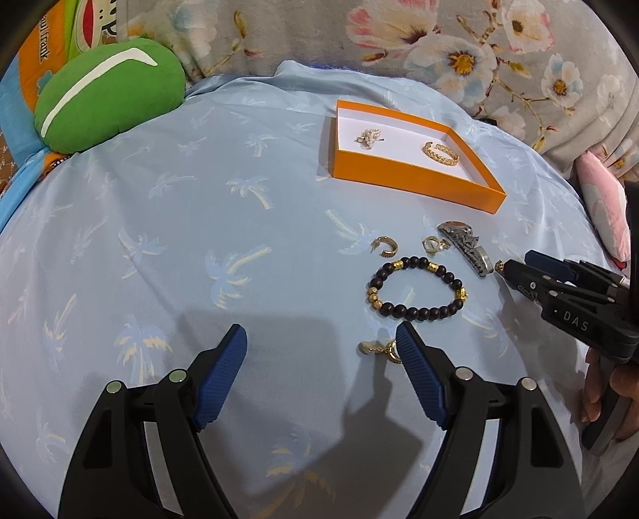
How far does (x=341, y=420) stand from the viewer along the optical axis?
3.98 inches

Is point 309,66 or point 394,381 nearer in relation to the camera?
point 394,381

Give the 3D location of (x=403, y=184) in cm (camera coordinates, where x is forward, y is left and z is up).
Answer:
(23.0, -8.4, 7.6)

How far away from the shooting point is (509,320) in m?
0.15

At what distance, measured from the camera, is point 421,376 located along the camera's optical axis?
81mm

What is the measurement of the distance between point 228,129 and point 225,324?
0.27m

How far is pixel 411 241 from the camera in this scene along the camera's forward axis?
188 millimetres

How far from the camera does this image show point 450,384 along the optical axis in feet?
0.22

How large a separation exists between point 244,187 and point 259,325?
0.432ft

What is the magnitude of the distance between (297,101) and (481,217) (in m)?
0.35

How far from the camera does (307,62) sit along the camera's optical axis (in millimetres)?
402

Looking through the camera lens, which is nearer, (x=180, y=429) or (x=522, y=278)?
(x=180, y=429)

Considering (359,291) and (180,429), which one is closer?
(180,429)

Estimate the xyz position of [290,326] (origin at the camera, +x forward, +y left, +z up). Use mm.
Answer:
(131, 16, -37)

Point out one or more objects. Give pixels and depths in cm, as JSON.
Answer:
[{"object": "small gold earring", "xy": [380, 347], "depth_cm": 12.6}]

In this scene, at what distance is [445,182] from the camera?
222mm

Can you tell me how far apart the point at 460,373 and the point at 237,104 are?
0.46m

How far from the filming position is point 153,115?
32.5 centimetres
